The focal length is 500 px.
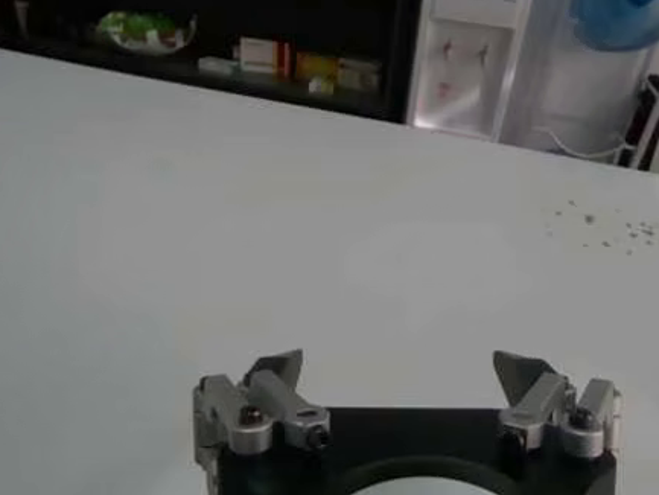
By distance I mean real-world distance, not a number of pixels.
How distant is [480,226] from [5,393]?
359 mm

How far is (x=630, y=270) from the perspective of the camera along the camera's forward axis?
0.395m

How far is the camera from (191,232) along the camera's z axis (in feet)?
1.340

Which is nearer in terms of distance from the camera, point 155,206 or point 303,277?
point 303,277

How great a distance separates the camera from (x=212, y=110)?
62.4 centimetres

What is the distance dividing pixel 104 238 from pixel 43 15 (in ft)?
6.652

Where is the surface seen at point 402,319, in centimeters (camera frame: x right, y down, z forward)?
(5.1, 4.9, 33.8)

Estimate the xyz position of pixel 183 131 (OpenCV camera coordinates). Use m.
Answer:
(-0.160, -0.128, 0.567)

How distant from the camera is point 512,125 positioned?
175.6cm

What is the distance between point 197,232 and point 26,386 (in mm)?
163

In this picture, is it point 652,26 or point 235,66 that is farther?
point 235,66

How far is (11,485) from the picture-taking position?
0.239m

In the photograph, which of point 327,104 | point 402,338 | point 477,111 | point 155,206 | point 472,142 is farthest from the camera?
point 327,104

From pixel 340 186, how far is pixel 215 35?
1741 mm

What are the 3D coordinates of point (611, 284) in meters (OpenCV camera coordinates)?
(0.225, 0.029, 0.378)

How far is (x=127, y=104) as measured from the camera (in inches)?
24.56

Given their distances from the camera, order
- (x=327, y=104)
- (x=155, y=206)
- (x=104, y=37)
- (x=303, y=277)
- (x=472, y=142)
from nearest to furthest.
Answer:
(x=303, y=277)
(x=155, y=206)
(x=472, y=142)
(x=327, y=104)
(x=104, y=37)

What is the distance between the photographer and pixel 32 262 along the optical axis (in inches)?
14.54

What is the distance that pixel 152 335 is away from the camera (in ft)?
1.041

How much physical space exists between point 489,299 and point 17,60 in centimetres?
73.5

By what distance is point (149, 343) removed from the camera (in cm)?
31.1

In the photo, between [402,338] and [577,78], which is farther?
[577,78]

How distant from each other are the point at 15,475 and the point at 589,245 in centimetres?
42.9
